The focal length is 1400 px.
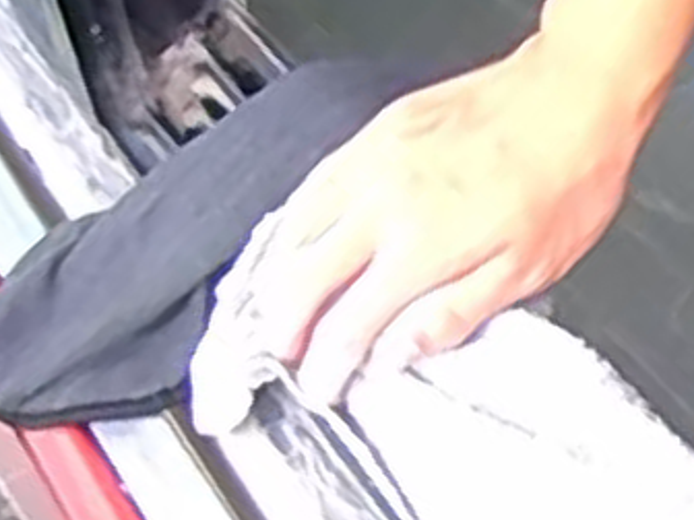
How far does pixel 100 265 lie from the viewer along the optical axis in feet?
1.91

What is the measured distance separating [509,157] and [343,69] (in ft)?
0.41

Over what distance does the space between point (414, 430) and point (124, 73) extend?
23.8 cm

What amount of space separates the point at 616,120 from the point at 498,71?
0.05 metres

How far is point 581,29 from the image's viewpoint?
1.561 feet

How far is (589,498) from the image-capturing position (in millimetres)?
438

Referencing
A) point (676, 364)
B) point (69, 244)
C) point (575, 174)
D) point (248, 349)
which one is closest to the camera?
point (575, 174)

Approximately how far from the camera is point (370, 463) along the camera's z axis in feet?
1.63

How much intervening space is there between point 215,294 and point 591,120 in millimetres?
166

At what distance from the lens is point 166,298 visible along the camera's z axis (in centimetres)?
56.6

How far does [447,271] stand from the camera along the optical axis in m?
0.48

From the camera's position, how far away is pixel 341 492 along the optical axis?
20.43 inches

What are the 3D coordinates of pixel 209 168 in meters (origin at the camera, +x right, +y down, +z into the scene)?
(-0.054, -0.037, 0.570)

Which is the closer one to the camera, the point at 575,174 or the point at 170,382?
the point at 575,174

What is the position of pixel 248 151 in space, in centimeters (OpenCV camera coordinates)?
(-3.8, -4.3, 56.6)

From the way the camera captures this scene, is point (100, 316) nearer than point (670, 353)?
Yes

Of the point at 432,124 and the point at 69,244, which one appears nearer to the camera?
the point at 432,124

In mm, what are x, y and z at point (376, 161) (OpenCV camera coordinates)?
(11, -35, 501)

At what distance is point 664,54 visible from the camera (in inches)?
18.20

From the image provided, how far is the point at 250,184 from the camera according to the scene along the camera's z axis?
1.834 ft

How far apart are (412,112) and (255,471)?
0.15m

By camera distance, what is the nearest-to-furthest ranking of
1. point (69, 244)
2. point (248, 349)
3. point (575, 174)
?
point (575, 174)
point (248, 349)
point (69, 244)

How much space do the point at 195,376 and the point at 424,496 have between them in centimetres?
12.3
